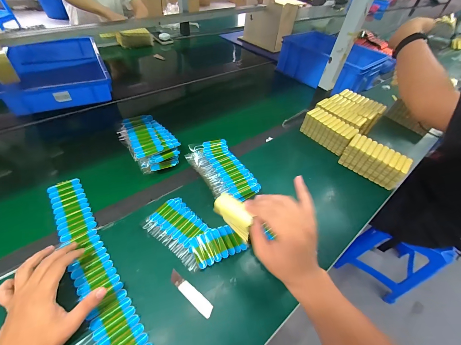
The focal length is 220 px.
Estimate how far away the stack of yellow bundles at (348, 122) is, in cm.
73.9
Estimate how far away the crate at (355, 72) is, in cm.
101.3
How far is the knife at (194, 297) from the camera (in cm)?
38.3
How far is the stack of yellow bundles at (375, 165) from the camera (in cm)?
62.1
